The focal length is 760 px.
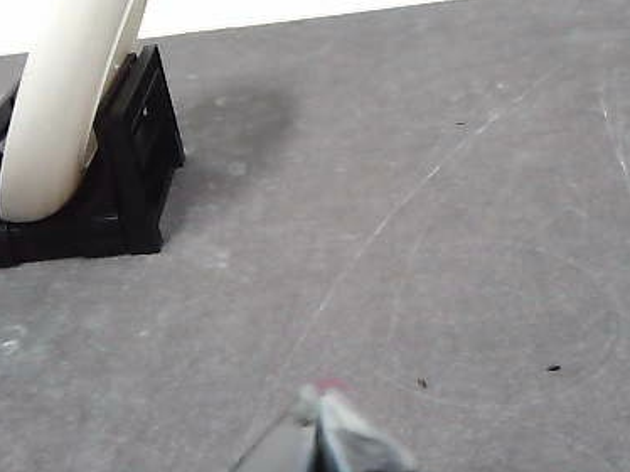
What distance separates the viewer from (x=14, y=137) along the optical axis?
1.115ft

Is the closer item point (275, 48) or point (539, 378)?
point (539, 378)

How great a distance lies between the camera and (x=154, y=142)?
17.29 inches

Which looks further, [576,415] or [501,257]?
[501,257]

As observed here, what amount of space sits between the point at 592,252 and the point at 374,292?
0.11 meters

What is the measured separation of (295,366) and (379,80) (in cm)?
32.4

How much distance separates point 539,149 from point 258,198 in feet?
0.56

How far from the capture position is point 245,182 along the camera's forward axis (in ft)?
1.54

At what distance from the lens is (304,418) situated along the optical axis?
0.12 m

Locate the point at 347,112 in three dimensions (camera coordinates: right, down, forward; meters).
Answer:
(0.023, -0.088, 0.543)

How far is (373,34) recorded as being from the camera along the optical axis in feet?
2.23

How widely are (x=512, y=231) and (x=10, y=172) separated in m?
0.24

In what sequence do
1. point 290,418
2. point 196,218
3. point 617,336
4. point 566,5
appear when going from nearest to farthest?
point 290,418 → point 617,336 → point 196,218 → point 566,5

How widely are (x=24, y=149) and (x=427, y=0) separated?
499 millimetres

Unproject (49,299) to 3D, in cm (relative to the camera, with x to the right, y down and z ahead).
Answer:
(-13.4, 3.2, 38.4)

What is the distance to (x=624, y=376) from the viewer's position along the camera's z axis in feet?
0.96

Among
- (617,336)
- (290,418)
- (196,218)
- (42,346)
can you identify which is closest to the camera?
(290,418)

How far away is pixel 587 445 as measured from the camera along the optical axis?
265mm

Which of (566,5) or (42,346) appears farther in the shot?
(566,5)

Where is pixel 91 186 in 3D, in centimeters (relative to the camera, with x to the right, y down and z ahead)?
(-11.9, -2.6, 40.7)

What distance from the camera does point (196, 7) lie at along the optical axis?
2.435ft

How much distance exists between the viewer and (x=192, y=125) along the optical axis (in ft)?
1.82

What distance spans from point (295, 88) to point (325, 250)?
0.24 meters
